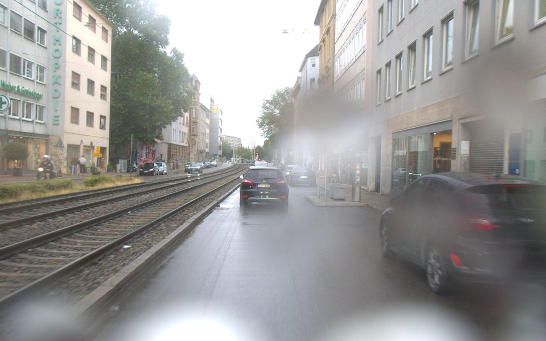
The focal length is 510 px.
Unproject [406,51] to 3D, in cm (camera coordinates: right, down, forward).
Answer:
(611, -519, 2304)

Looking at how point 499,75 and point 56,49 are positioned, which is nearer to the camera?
point 499,75

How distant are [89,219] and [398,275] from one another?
9.22m

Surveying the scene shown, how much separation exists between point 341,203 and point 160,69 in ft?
173

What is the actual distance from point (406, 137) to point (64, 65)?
35605mm

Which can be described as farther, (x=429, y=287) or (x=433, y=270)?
(x=433, y=270)

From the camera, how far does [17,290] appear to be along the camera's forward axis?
6.64 m

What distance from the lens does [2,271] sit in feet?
24.5

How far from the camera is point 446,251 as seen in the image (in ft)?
19.2

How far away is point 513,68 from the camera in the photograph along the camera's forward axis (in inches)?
512

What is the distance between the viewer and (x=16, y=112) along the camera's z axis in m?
41.7

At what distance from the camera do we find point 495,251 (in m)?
5.71

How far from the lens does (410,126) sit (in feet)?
71.8

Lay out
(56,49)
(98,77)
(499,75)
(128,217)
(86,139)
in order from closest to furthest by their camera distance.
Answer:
(499,75)
(128,217)
(56,49)
(86,139)
(98,77)

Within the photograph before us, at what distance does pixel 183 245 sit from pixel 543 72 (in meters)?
8.84

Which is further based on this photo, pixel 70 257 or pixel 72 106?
pixel 72 106

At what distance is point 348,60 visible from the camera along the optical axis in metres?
37.0

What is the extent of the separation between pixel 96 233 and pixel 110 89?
51896mm

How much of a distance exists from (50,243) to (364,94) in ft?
78.2

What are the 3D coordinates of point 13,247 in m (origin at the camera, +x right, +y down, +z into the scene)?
(-4.80, 1.36, 9.42)

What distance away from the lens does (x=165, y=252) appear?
8.76 m

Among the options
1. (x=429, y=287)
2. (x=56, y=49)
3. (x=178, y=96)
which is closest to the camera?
(x=429, y=287)

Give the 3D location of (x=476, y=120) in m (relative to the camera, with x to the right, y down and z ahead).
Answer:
(6.10, -1.42, 15.12)
